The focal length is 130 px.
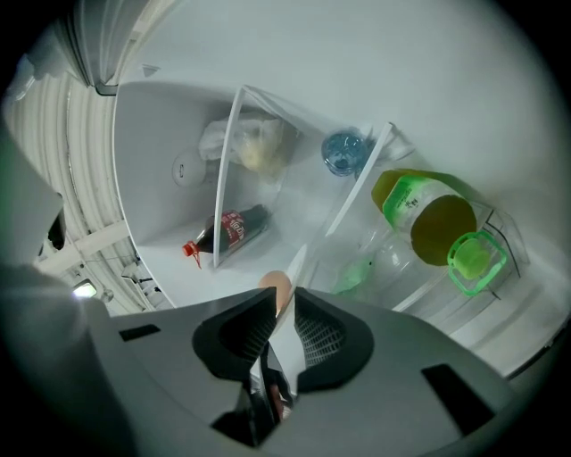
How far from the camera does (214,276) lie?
32.2cm

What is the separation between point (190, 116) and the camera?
0.240 m

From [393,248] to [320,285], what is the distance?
0.252 meters

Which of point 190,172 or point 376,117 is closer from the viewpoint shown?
point 376,117

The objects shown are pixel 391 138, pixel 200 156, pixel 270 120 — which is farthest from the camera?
pixel 200 156

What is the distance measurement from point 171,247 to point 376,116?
0.529 metres

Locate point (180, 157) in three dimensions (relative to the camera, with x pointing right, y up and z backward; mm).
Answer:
(-279, 178, -285)

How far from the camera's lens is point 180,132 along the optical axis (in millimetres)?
247

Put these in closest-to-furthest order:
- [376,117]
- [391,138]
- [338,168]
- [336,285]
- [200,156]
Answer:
1. [376,117]
2. [391,138]
3. [338,168]
4. [200,156]
5. [336,285]

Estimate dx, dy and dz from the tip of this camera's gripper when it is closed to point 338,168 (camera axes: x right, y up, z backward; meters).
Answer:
(0.100, 0.150, -0.108)

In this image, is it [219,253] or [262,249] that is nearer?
[219,253]

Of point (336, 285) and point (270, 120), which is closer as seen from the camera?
point (270, 120)

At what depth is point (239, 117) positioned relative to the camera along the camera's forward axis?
256 mm

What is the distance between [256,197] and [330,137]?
14.92 inches

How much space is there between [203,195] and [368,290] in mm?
614

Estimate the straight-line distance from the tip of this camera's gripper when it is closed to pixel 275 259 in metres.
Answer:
0.350

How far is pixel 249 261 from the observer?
403mm

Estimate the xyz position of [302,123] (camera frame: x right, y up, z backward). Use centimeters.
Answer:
(4.0, 23.5, -27.0)

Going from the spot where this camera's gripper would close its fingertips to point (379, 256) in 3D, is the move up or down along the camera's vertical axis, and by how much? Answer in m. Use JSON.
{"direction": "down", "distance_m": 0.041}

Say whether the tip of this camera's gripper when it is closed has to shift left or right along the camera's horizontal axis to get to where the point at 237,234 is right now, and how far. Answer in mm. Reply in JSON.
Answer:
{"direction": "left", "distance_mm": 130}

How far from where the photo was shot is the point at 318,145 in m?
0.369

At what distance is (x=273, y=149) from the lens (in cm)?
31.5

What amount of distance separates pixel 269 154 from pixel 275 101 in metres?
0.140

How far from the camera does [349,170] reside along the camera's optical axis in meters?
0.213

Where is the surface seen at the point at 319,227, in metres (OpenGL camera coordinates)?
(0.124, -0.010, -0.469)

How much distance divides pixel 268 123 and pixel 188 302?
0.437 metres

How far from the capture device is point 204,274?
31.5cm
